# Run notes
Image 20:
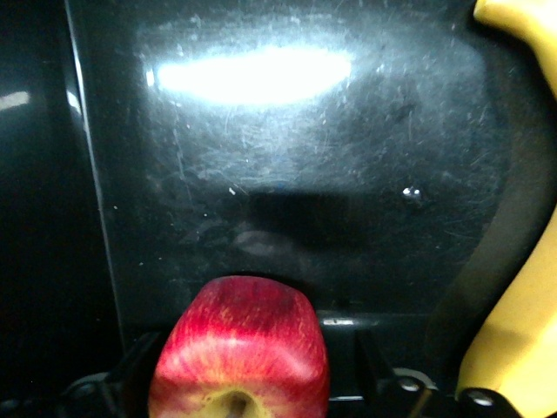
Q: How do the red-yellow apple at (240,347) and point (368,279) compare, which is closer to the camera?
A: The red-yellow apple at (240,347).
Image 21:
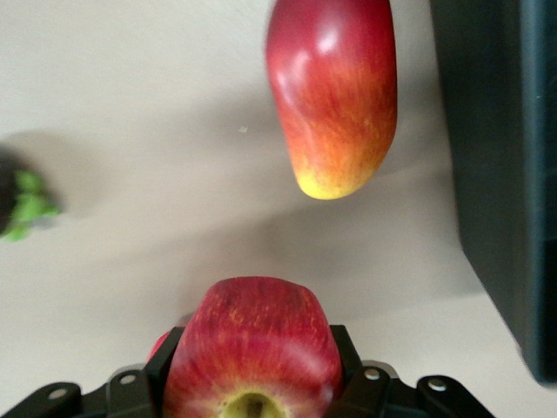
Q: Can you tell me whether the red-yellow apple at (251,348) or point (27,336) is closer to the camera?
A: The red-yellow apple at (251,348).
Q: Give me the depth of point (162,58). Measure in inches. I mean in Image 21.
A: About 7.8in.
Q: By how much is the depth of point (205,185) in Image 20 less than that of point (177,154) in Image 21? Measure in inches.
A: 2.6in.
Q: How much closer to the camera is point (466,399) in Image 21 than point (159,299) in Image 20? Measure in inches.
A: 2.9in.
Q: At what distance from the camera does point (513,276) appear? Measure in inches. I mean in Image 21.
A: About 6.2in.
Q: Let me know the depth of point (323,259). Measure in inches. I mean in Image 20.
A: About 6.5in.
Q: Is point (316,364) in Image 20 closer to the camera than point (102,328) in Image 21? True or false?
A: True.
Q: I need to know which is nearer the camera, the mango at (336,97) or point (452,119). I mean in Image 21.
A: The mango at (336,97).
